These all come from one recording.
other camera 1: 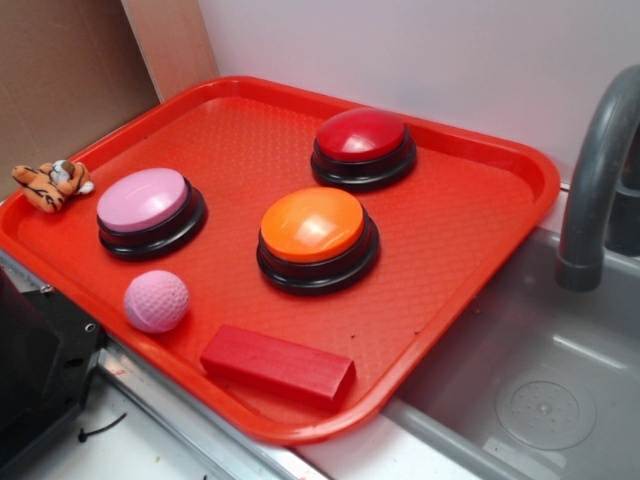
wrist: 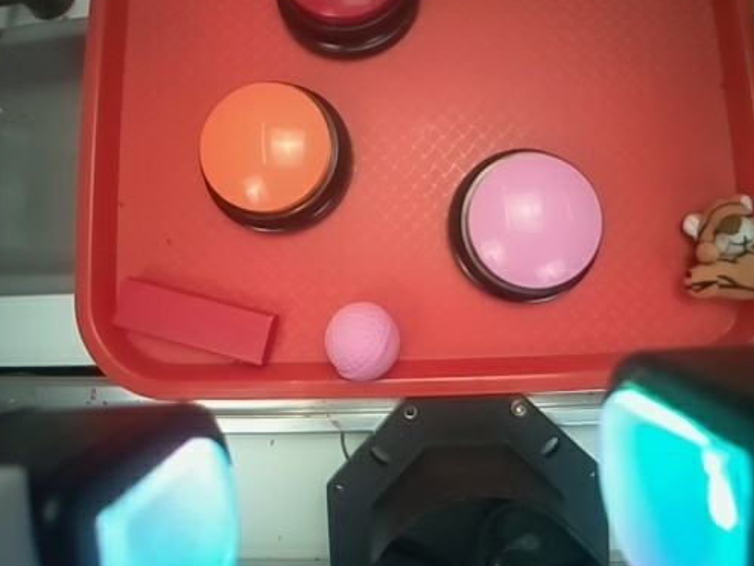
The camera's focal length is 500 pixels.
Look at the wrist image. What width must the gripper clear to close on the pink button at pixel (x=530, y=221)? ~0.074 m.
